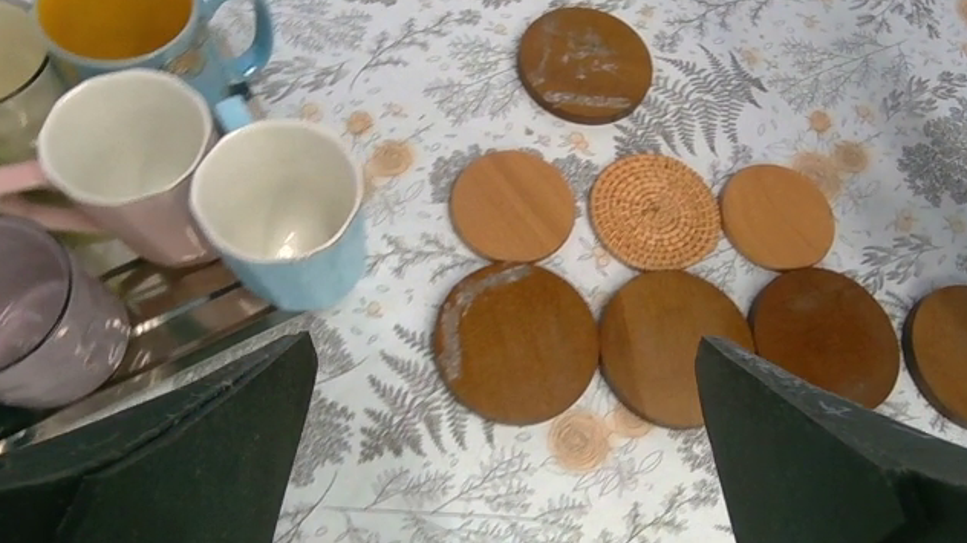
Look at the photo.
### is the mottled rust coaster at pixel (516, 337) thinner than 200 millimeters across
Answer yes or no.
Yes.

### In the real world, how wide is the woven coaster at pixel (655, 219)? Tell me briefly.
Probably around 97 millimeters.

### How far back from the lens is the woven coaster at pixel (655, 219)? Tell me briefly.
The camera is 484 millimeters from the woven coaster at pixel (655, 219).

